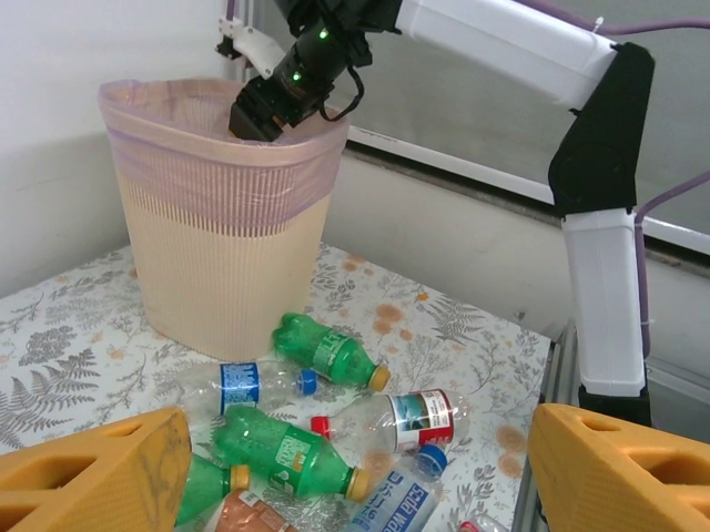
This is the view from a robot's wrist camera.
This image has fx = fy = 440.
If the camera were level and pointing due south, would the bin near (225,211) be toward the west or east? East
When adding a border on one side to centre the bin near (225,211), which side is left without a border, left or right? Right
